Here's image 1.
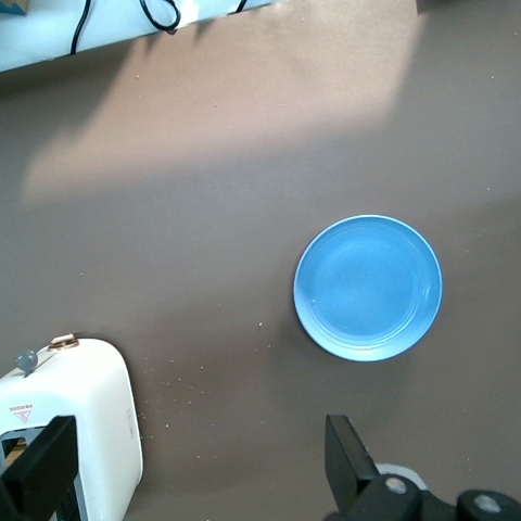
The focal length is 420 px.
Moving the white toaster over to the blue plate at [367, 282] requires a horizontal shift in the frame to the right.
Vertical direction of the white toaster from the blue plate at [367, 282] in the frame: down
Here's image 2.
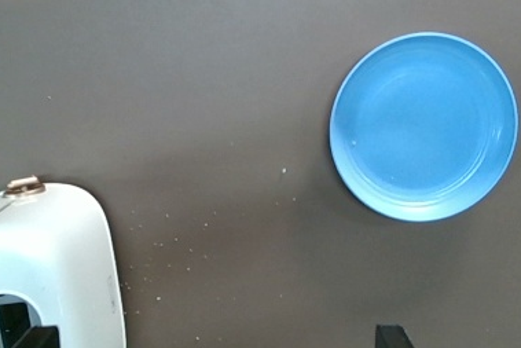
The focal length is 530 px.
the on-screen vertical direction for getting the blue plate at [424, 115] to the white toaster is down
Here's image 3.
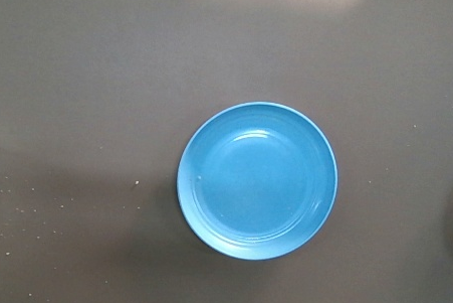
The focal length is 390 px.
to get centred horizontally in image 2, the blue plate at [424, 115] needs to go left.
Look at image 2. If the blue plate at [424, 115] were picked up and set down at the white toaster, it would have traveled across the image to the left.
